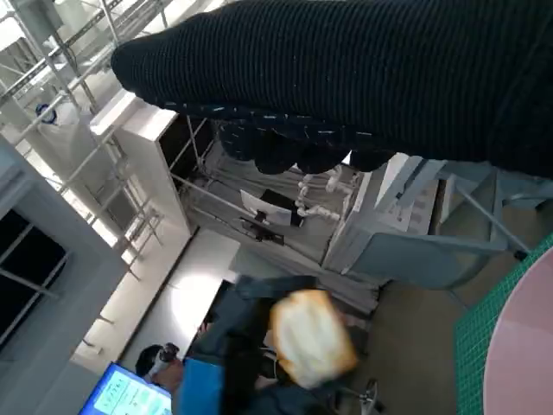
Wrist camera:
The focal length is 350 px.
<question>Could you estimate how far the point at (374,63) is from the camera (millimetres)? Tell me briefly.</question>
<answer>Roughly 67 mm.</answer>
<question>Which lies at a shorter distance from the camera: the roll seen at (311,337) or the point at (521,94)? Answer in a sentence.</question>
<answer>The closer one is the point at (521,94).</answer>
<question>Range to the point at (216,88) (millimetres)? Tell me briefly.</question>
<answer>Looks like 80 mm.</answer>
<question>Could you figure out which of the point at (241,303) and the point at (163,44) is farther away? Answer in a sentence.</question>
<answer>The point at (241,303) lies farther out.</answer>
<question>Report the depth value at the point at (313,297). (in millimetres) Answer in a sentence.</question>
<answer>Its depth is about 196 mm.</answer>
<question>Depth of the point at (308,80) from the viewer (millimetres)? Tell me briefly.</question>
<answer>Close to 73 mm.</answer>
<question>Measure the straight-line distance from the point at (241,303) to the roll seen at (311,337). (in millimetres) Tell me briefly.</question>
<answer>Around 51 mm.</answer>
<question>How much distance lies between the point at (374,63) and the point at (308,80), point to point (millimetres)? Answer in a sentence.</question>
<answer>My estimate is 14 mm.</answer>
